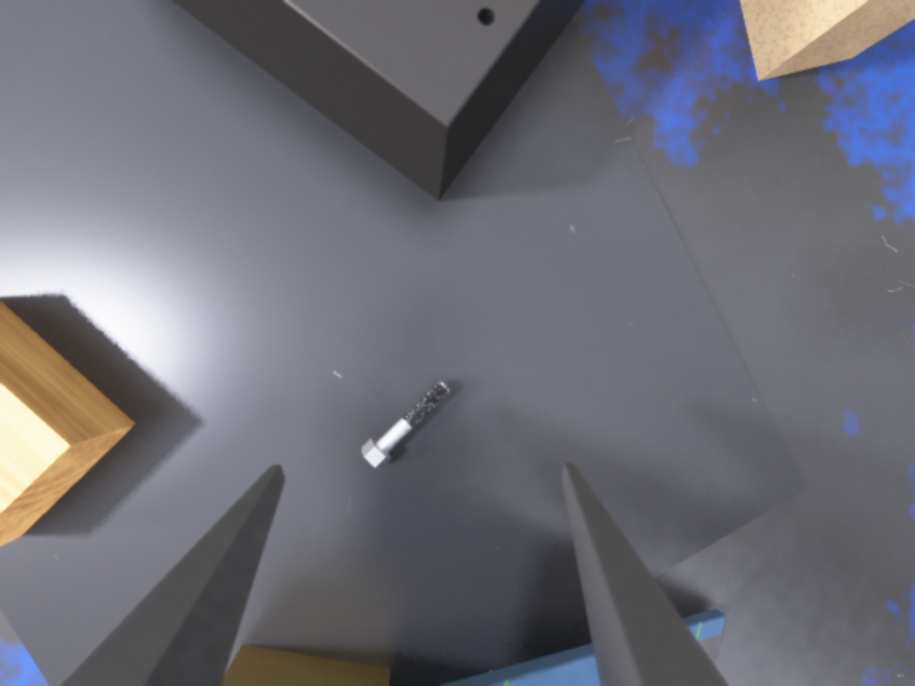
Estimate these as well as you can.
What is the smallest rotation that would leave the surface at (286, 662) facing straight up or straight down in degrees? 90
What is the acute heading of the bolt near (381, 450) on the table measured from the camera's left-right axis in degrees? 44
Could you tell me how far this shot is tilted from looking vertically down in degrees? 5
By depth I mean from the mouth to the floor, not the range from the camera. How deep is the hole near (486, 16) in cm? 0.3
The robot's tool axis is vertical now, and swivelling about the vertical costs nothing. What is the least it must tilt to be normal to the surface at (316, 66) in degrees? 90
